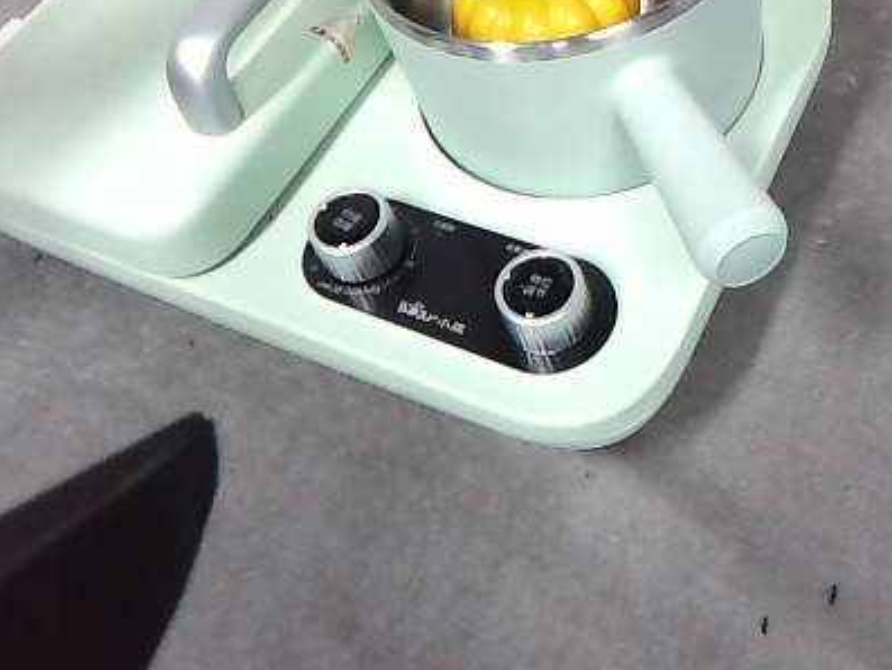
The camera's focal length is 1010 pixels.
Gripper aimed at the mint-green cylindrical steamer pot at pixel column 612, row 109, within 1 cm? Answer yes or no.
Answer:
No.
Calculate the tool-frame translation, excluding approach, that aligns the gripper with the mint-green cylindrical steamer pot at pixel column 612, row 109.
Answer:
The gripper should go 0.8 cm to the right and 2.8 cm down.
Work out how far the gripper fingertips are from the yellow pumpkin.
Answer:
Something like 28.8 cm.
